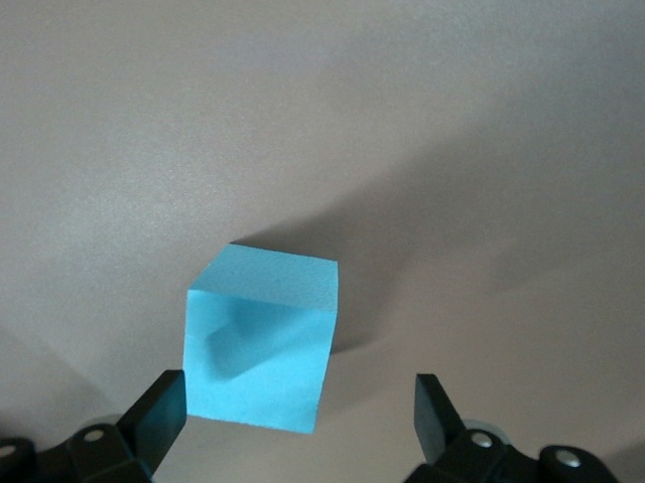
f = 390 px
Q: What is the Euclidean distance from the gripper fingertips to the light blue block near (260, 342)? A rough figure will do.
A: ~1 inch
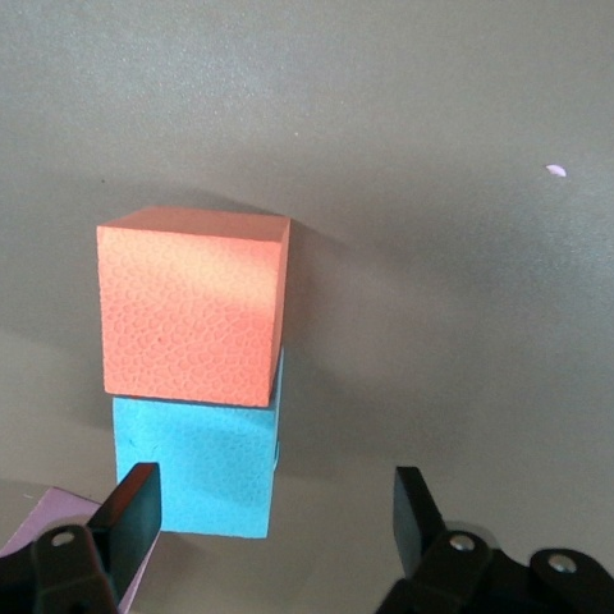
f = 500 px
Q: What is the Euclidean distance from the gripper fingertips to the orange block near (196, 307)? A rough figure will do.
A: ~3 inches
